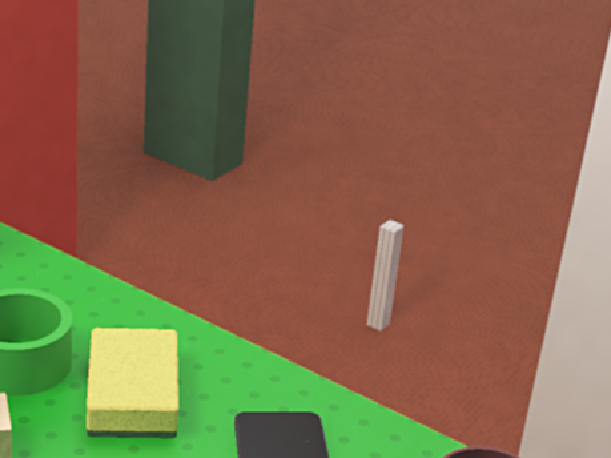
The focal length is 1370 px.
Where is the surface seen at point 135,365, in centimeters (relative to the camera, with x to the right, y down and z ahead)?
(-14.3, 11.5, 114.3)

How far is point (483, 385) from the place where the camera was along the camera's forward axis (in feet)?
9.248

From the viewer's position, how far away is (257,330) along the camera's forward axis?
9.563ft

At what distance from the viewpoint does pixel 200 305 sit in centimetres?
297.9

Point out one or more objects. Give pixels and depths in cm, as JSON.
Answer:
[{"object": "sponge", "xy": [132, 384], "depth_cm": 112.1}]

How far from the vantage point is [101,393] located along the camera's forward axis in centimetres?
110.6

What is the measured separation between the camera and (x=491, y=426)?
2701mm

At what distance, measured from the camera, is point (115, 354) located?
3.786ft

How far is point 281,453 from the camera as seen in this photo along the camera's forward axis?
3.603 ft

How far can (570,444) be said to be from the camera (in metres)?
2.489

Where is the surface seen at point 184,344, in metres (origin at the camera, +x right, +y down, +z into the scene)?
(-0.110, 0.104, 1.231)
